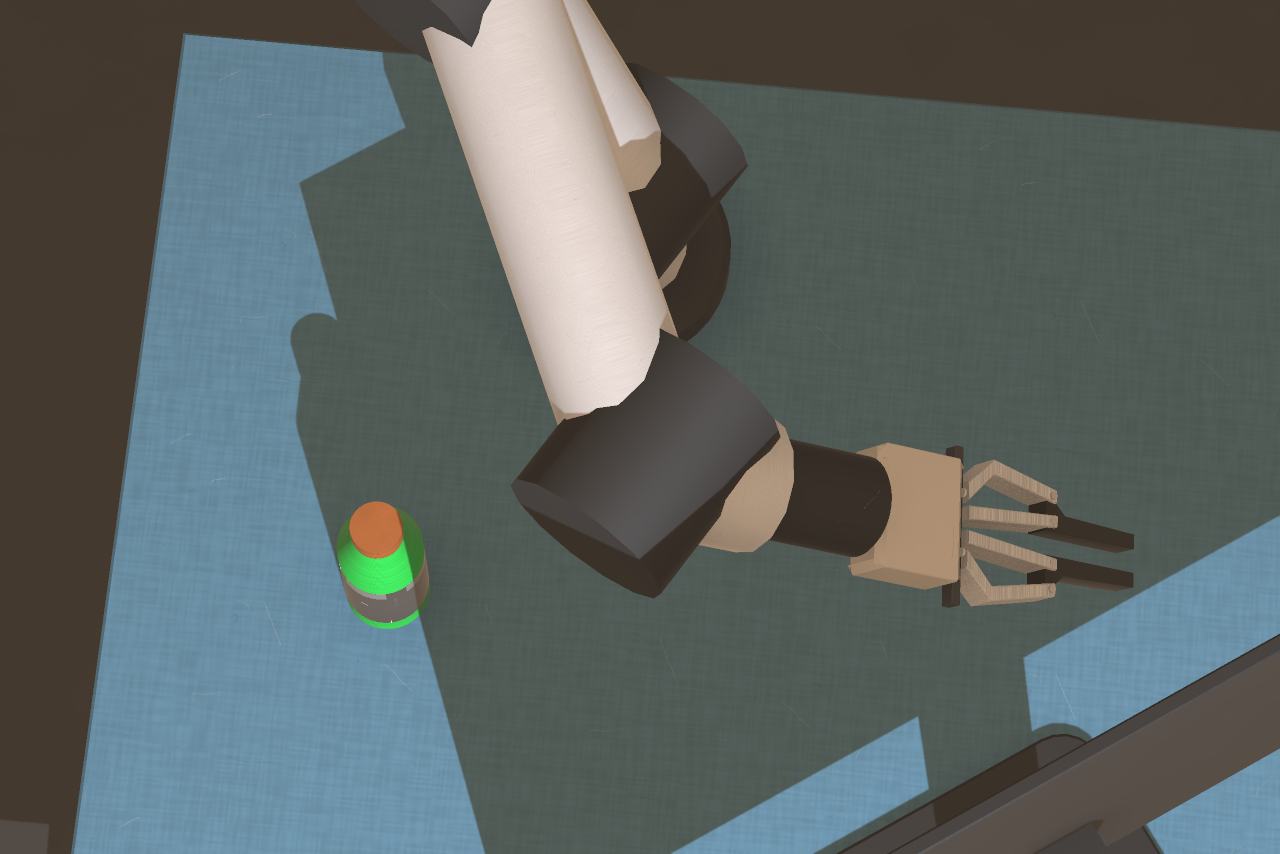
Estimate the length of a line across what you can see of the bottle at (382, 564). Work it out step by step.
Actual span ≈ 4.9 cm
Endpoints: (341, 572), (425, 557)
Span in the image = √((425 − 341)² + (572 − 557)²) = 85 px
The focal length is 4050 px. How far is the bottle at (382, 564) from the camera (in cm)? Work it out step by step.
Distance from the camera = focal length × actual span ÷ span in the image = 4050 × 4.9 ÷ 85 = 233.5 cm
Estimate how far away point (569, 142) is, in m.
2.133
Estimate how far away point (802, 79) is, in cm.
329.3
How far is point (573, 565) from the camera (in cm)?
242.0
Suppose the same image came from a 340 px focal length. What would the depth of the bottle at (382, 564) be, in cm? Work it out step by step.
Distance from the camera = focal length × actual span ÷ span in the image = 340 × 4.9 ÷ 85 = 19.6 cm
